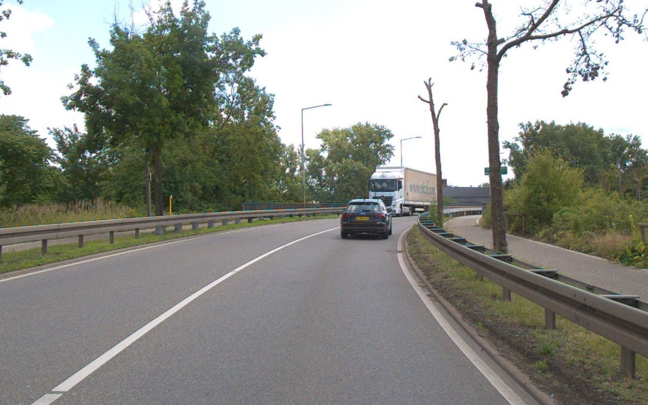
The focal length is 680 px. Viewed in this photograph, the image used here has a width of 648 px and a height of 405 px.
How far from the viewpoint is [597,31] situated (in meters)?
12.1

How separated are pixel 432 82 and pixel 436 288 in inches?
566

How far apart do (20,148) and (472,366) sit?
28.3m

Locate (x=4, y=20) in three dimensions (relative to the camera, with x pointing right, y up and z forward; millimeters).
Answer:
(-6568, 3562, 13818)

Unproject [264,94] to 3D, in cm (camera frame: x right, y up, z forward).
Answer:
(-432, 743, 4867)

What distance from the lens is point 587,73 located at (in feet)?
39.2

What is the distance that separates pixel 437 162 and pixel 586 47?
12.1 m

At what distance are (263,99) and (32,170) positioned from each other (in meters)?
15.3

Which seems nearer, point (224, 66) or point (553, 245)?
point (553, 245)

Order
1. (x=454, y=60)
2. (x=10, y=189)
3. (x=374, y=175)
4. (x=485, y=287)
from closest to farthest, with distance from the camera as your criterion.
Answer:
(x=485, y=287) → (x=454, y=60) → (x=10, y=189) → (x=374, y=175)

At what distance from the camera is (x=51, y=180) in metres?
32.4

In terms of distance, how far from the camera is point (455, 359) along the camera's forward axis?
668 cm

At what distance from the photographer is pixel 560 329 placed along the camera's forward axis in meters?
7.65

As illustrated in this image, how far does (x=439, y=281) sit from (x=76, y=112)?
1681 centimetres

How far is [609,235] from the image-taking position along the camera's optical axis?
15.2 meters

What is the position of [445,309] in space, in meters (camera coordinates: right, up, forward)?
(1.73, -1.46, 9.70)

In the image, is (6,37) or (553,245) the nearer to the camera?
(6,37)

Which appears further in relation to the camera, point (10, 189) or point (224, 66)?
point (10, 189)

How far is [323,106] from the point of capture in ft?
182

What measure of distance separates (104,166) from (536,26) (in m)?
37.6

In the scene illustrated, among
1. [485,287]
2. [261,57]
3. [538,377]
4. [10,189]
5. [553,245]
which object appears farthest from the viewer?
[10,189]

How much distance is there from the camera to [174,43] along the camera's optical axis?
25257mm

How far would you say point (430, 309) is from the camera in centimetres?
965
